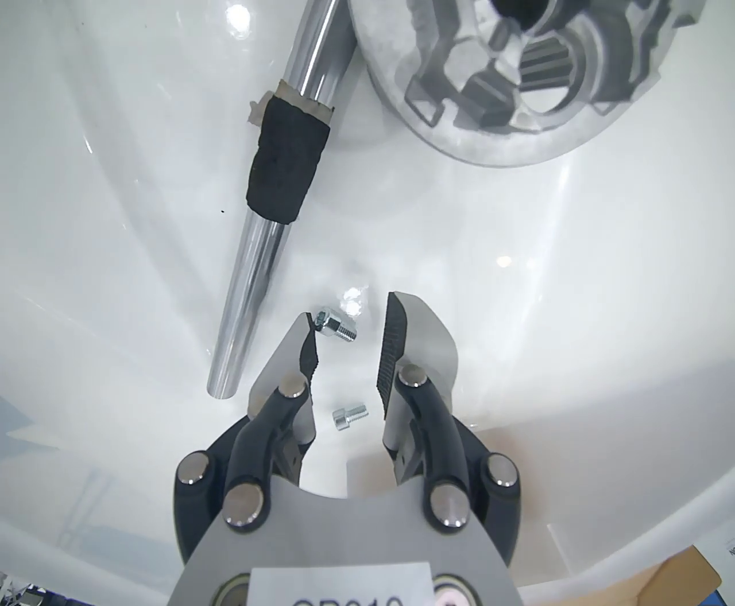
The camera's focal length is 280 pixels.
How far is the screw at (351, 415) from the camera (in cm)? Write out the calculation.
Actual span ≈ 2.5 cm
Opposite edges: (334, 421), (367, 410)
Apparent span = sqrt((367 - 334)^2 + (421 - 410)^2) = 35 px
Distance from the camera = focal length * actual span / apparent span = 280 * 2.5 / 35 = 20.0 cm
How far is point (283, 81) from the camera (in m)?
0.082
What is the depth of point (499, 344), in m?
0.166
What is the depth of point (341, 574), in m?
0.046
